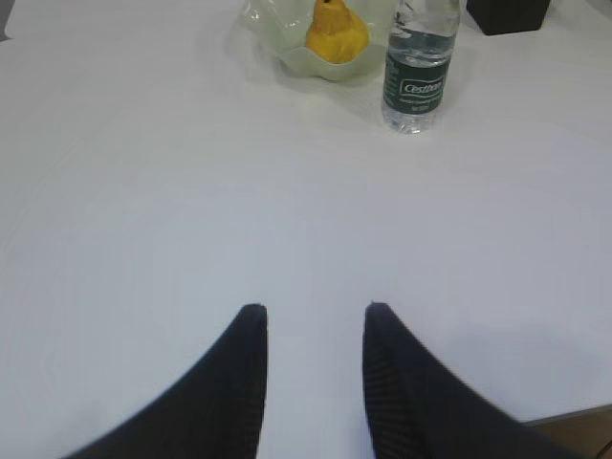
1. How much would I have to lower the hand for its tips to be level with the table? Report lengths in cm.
The drop is 22.1 cm.
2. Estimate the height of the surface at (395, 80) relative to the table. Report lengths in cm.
It's 6.0 cm up.
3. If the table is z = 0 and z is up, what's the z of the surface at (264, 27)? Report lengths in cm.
Its height is 3.1 cm.
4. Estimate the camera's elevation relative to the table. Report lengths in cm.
It's 33.5 cm up.
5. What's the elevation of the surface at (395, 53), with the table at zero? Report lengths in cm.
Its height is 8.5 cm.
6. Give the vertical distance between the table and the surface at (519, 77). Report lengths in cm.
Its height is 0.0 cm.
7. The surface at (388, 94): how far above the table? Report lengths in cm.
It's 3.8 cm up.
